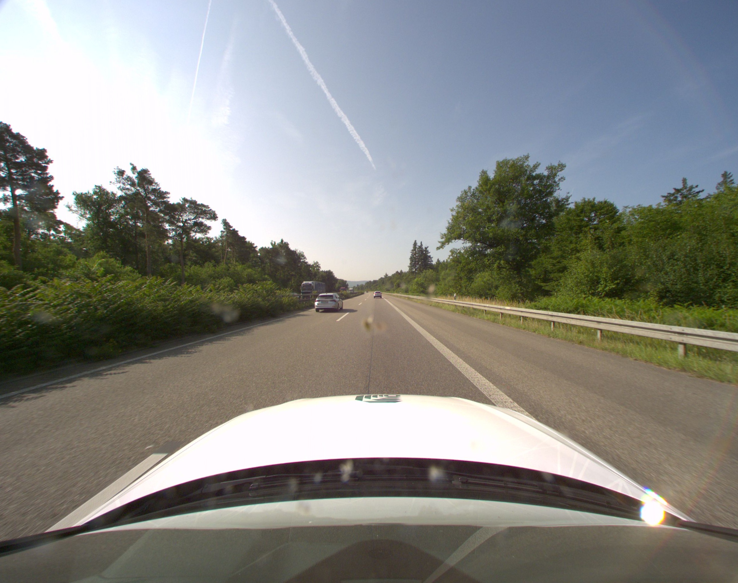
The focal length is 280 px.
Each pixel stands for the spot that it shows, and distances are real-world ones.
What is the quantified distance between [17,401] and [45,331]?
2.30 m

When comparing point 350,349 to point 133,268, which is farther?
point 133,268

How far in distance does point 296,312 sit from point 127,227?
160ft

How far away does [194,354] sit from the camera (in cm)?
688

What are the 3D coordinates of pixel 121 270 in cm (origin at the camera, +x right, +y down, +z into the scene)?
(-3677, -276, 4019)

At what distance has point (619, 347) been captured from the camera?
259 inches

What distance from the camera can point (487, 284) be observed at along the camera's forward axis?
4841cm

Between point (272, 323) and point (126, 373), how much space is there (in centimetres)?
878

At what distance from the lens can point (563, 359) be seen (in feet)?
19.9

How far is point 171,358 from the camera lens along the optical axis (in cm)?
661

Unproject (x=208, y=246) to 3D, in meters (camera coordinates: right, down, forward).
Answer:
(-45.57, -11.72, 76.01)

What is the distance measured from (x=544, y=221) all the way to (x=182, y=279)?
185 feet

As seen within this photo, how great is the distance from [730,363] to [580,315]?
127 inches

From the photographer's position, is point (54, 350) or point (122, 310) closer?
point (54, 350)

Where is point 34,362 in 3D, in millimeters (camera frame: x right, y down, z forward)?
(-6582, 1383, 5356)

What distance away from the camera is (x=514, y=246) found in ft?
92.1

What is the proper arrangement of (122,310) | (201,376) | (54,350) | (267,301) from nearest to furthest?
(201,376), (54,350), (122,310), (267,301)

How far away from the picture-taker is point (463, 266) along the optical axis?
33.8 metres

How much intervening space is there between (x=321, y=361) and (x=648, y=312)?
35.1ft

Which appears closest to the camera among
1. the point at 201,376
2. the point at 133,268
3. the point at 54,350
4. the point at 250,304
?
the point at 201,376

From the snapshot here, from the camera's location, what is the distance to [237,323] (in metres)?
13.2

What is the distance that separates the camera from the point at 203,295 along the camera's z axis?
10.8 m
